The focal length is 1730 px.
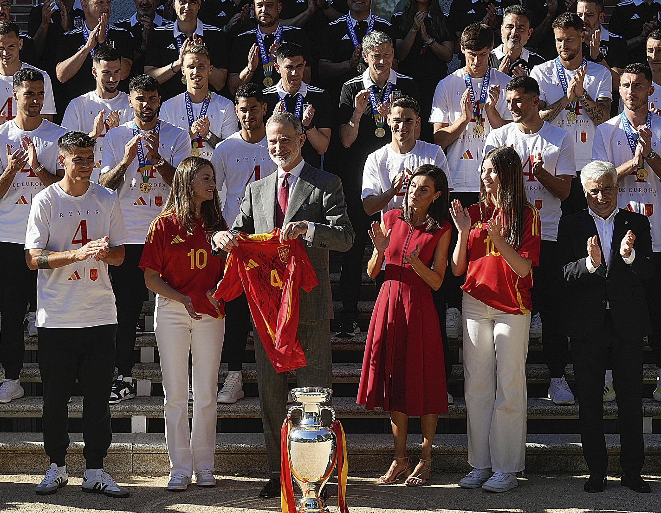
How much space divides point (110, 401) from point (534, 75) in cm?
465

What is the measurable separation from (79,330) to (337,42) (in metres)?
6.24

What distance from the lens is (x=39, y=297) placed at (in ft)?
37.0

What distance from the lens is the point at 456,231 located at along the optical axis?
13177 mm

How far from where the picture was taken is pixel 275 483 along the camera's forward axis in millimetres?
11148

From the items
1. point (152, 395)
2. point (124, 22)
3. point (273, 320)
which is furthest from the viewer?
point (124, 22)

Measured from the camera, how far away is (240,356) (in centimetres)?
1342

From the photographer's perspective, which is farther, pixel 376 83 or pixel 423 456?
pixel 376 83

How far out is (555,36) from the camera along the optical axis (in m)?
15.0

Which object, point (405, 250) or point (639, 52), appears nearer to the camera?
point (405, 250)

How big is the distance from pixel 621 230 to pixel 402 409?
1887mm

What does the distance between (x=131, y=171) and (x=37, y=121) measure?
36.7 inches

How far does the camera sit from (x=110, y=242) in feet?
37.8

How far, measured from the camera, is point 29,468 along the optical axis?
40.4 feet

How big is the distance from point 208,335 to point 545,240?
2.90 metres

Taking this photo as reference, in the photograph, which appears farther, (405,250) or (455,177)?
(455,177)

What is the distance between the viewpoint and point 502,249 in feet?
36.7

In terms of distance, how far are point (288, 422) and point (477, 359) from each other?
65.4 inches

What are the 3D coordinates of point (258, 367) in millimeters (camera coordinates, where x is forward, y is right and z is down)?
(11303, -471, 727)

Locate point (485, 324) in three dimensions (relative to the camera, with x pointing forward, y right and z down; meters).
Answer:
(11.55, 1.03, 0.45)

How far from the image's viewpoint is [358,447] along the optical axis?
1221 cm

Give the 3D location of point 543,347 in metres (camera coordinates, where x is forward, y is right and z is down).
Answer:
(13.24, 1.63, 0.70)

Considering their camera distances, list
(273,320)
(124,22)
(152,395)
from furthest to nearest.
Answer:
(124,22)
(152,395)
(273,320)
